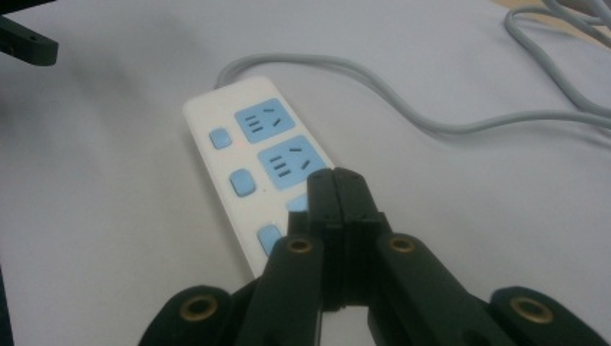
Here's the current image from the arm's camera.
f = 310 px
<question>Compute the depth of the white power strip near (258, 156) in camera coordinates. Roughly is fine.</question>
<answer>8 inches</answer>
